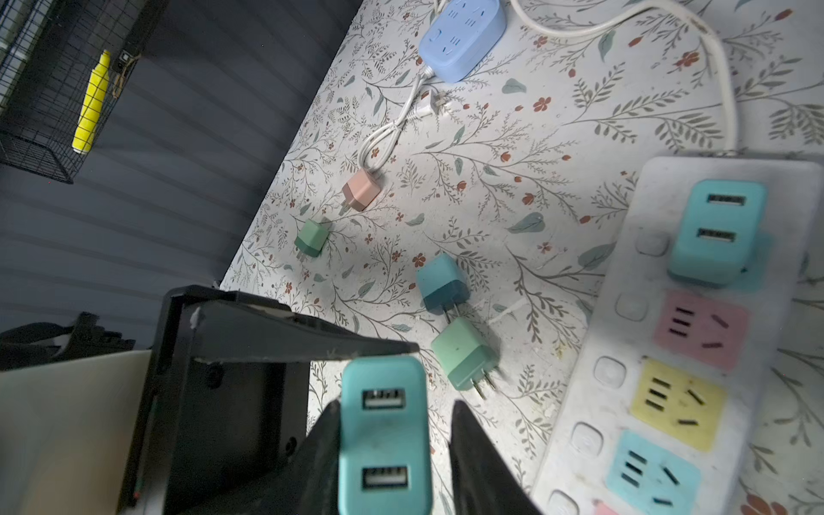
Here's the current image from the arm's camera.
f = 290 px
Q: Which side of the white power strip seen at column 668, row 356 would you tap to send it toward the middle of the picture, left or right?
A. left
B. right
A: B
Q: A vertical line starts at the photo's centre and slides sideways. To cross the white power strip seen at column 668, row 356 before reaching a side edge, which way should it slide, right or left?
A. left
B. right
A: B
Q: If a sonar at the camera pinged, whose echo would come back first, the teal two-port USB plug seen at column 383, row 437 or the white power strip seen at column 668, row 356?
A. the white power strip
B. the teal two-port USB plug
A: B
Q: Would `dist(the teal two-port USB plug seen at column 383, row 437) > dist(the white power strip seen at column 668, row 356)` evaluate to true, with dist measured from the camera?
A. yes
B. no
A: B
